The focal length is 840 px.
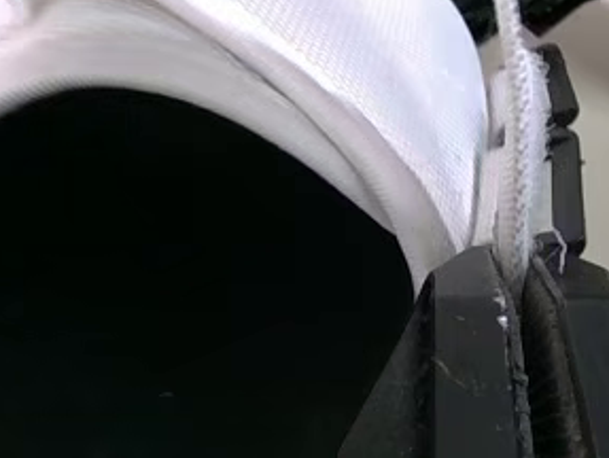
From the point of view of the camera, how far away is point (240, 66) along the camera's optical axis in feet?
0.329

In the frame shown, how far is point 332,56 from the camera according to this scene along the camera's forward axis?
10.2 centimetres

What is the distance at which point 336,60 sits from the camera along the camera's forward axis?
102 millimetres

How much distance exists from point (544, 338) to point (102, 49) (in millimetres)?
62

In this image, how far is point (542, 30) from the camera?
253 millimetres

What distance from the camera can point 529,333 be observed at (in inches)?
3.17

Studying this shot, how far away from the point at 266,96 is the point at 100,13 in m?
0.023

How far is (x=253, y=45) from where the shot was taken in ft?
0.323

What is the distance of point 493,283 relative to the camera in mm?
80

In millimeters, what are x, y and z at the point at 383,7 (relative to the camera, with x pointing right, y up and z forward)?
(11, 30, 114)

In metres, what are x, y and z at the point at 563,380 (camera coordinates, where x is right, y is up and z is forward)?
(0.022, -0.013, 0.068)

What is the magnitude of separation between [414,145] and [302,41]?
18mm

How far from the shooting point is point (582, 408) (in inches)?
2.51

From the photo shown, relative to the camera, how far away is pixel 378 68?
0.105 m

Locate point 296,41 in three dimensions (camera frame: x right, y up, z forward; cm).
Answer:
(-0.1, 2.2, 10.1)
